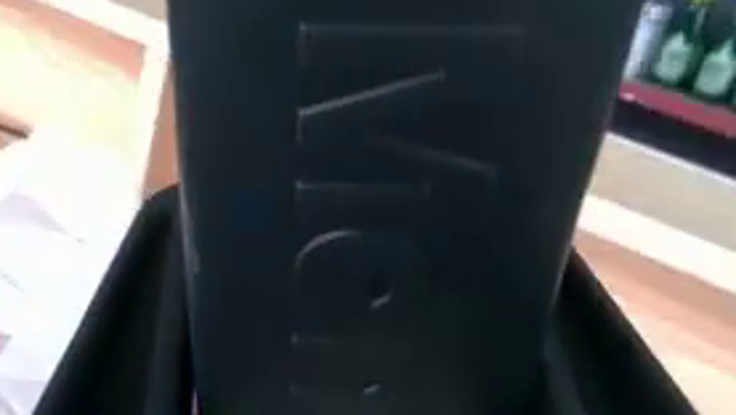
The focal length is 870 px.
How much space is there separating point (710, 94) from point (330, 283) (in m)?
2.462

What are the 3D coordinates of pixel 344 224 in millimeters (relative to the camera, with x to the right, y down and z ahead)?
(-2, 1, 74)

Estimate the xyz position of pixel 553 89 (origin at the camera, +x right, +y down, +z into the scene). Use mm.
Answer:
(14, -9, 67)

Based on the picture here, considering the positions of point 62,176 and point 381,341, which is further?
point 62,176

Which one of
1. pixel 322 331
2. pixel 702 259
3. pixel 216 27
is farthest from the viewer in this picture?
pixel 702 259

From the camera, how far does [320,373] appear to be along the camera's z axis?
8.6 cm

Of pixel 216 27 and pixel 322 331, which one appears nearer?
pixel 216 27

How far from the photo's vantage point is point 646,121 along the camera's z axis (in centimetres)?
241.8

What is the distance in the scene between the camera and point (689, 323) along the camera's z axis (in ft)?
1.793

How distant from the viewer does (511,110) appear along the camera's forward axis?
0.068m

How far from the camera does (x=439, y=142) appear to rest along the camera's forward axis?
70mm

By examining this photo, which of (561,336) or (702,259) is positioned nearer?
(561,336)

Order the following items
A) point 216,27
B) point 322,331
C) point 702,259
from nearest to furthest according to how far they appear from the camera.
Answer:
1. point 216,27
2. point 322,331
3. point 702,259

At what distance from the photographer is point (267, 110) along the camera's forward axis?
0.217ft

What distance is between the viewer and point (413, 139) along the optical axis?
2.72 inches

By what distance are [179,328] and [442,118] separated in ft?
0.134

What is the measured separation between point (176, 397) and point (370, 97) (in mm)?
38

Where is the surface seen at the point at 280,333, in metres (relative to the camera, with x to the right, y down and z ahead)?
(-0.008, 0.012, 0.082)

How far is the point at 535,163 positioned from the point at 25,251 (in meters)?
0.460

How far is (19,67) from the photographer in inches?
30.72

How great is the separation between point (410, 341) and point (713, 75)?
2.455 meters

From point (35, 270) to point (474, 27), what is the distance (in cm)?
46.1

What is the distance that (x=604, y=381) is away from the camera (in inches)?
3.70
